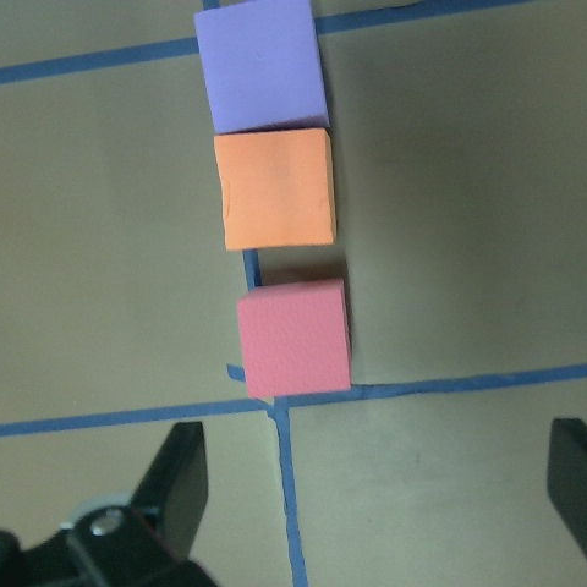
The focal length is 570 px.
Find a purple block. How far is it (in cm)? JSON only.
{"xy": [257, 45], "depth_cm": 28.6}
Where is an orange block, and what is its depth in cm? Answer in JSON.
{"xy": [275, 174], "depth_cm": 30.1}
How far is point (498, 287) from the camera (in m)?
0.37
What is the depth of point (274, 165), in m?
0.30
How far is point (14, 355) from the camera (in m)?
0.39
